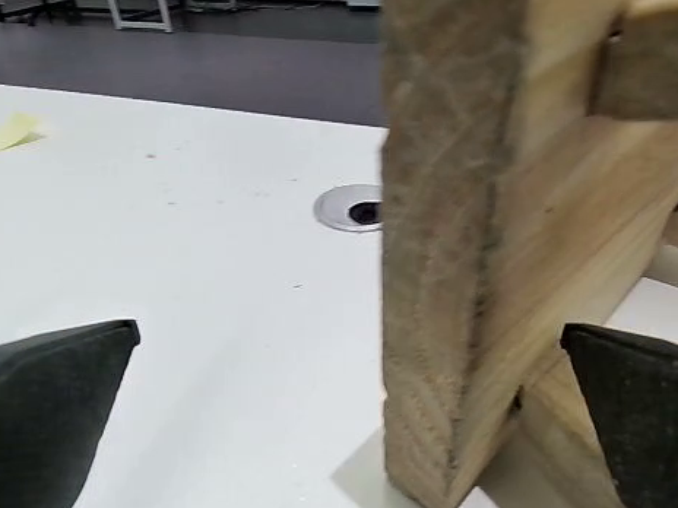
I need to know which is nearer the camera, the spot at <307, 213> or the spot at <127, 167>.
The spot at <307, 213>.
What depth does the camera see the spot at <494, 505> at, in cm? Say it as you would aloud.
Fourteen centimetres.
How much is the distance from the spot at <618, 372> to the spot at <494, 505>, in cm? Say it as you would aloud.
Nine centimetres.
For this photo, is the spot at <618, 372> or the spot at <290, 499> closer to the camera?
The spot at <618, 372>.
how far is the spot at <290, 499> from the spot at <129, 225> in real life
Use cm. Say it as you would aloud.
Twenty-two centimetres.
